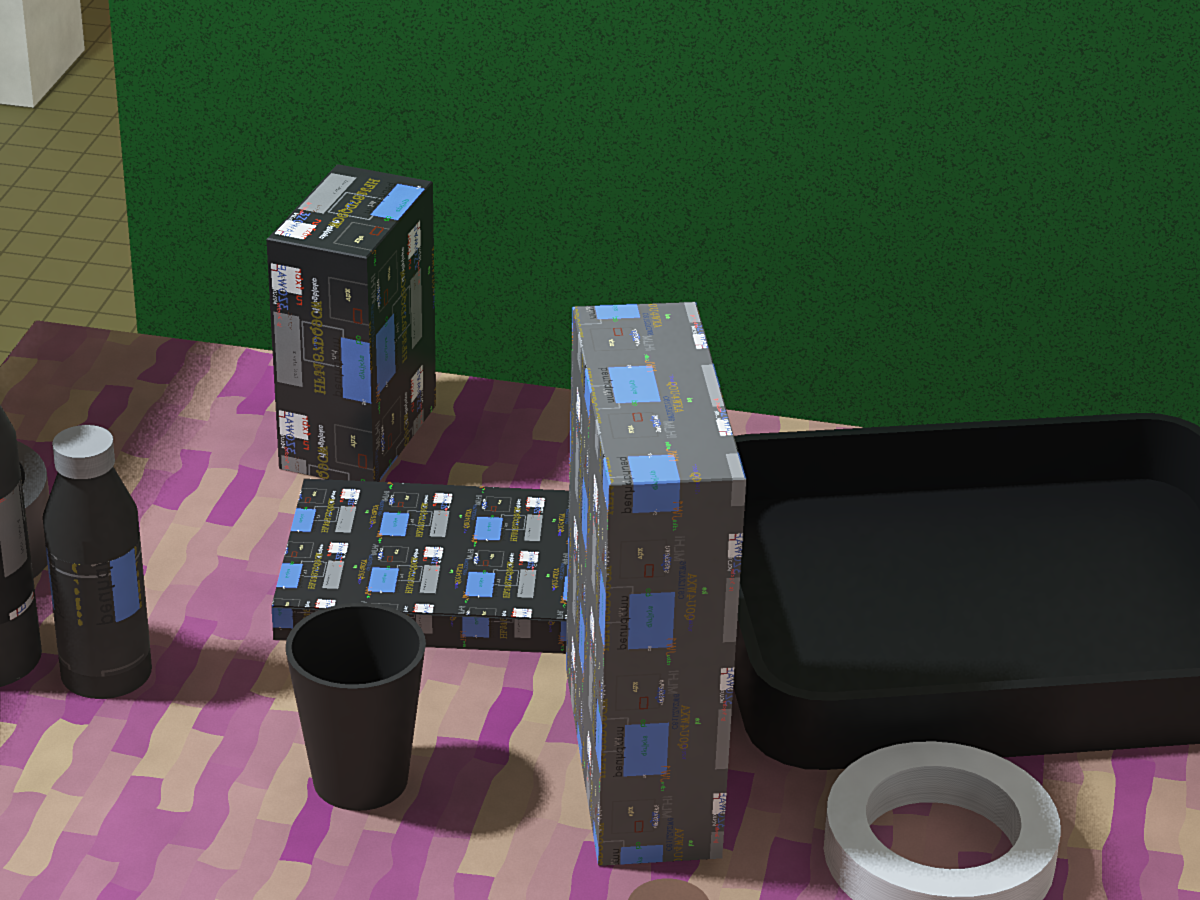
What's the actual width across the cup in m? Answer in JSON. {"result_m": 0.06}
Judging by the image, how wide do you think the bottle at (95, 569) is in m? Answer in JSON. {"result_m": 0.05}
What is the real-world size of the cup at its longest in m? Answer in JSON. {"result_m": 0.10}
Seen from the camera, which is farther off, the tray or the cup? Answer in JSON. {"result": "tray"}
